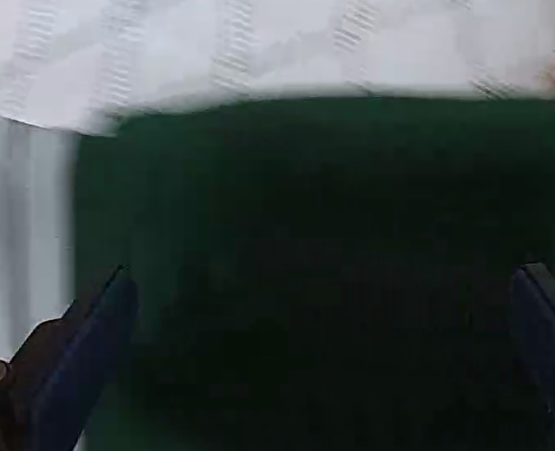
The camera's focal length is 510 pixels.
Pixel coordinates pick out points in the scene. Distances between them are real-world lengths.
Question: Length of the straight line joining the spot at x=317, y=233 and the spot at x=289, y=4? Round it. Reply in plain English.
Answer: Somewhere around 11 cm.

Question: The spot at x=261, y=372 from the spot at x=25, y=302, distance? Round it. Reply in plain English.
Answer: Just about 11 cm.

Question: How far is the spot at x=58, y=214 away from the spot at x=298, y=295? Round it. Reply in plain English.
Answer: About 11 cm, straight-line.

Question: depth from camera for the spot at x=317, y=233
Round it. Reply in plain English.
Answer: Roughly 21 cm from the viewpoint.

